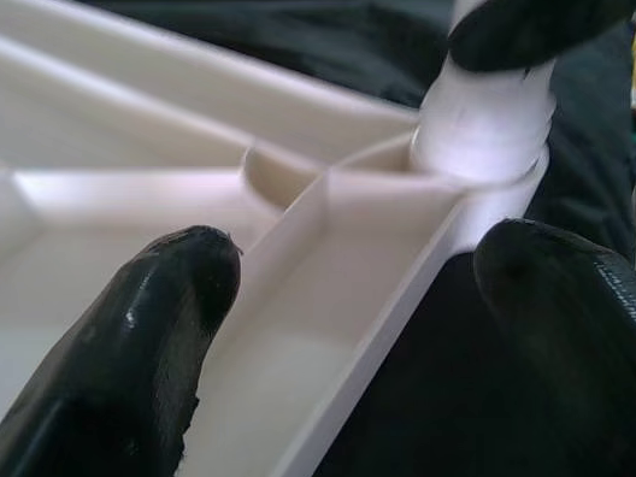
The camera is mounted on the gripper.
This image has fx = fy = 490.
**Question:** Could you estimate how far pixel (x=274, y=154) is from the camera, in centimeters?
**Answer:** 24 centimeters

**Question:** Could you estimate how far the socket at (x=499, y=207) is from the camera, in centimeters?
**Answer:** 22 centimeters

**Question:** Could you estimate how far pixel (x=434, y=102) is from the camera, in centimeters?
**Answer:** 22 centimeters

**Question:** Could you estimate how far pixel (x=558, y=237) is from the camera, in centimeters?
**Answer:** 8 centimeters

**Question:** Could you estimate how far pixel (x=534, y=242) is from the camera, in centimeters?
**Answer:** 8 centimeters

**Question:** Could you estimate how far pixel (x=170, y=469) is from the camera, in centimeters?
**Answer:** 7 centimeters

